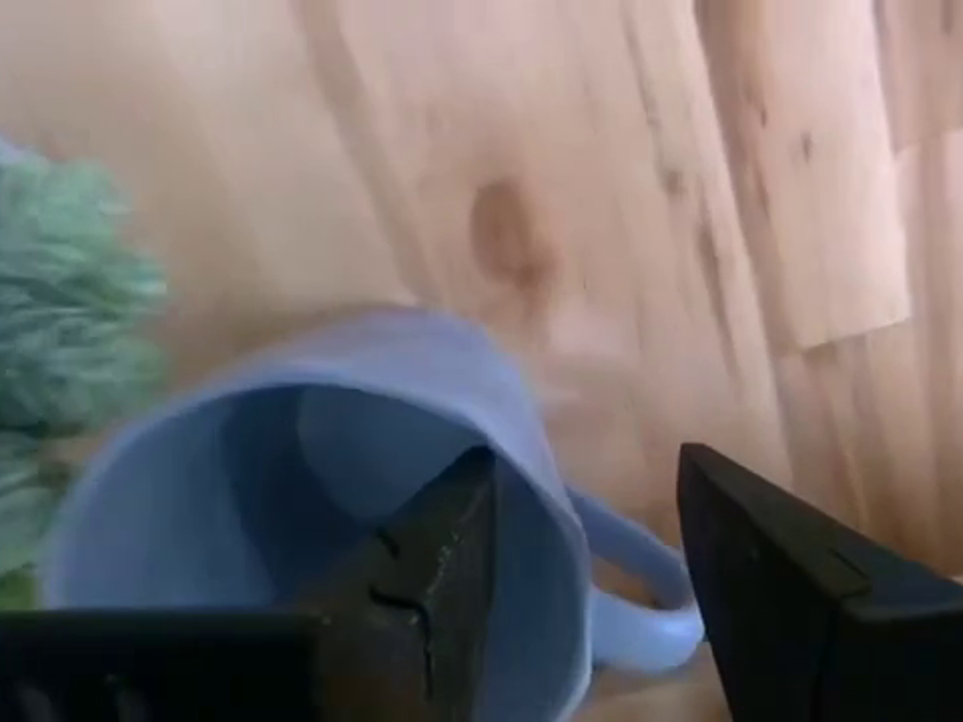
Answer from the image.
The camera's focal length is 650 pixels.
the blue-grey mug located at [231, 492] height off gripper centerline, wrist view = down 1 inch
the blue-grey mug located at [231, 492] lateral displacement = left 3 inches
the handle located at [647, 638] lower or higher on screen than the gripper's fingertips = lower
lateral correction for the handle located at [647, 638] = right
